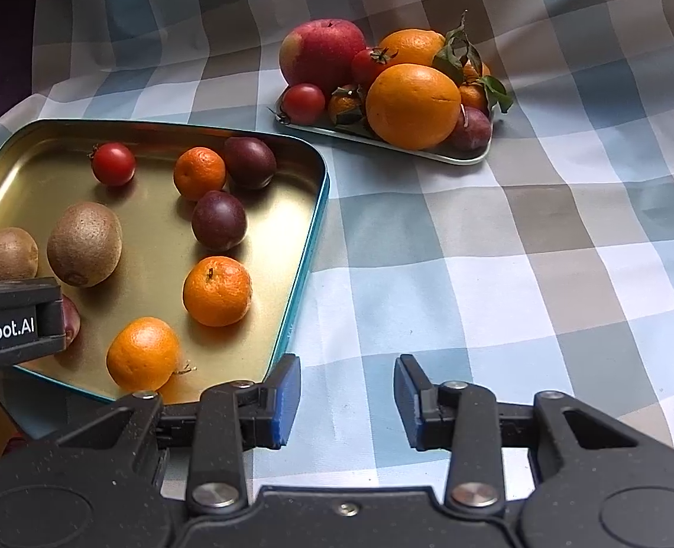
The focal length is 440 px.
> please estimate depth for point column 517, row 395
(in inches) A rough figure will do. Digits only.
9
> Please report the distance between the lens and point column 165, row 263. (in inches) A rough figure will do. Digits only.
11
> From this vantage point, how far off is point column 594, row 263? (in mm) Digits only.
287
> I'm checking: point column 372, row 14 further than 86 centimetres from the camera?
no
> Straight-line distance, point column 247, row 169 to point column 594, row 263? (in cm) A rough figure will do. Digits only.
26
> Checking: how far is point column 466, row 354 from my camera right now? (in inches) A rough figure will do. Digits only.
10
